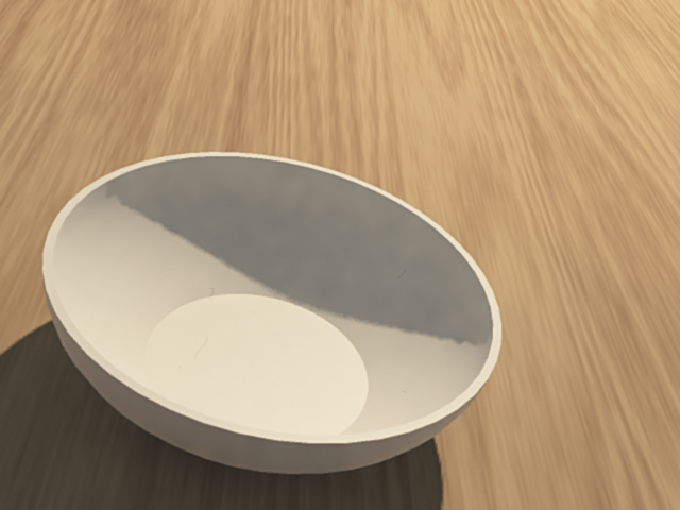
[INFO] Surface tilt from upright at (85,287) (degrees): 39
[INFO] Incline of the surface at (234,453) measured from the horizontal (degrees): 71
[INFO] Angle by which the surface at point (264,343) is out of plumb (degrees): 90
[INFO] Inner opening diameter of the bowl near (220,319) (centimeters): 12.5
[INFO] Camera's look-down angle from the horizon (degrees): 34
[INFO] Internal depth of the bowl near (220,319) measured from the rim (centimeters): 3.6
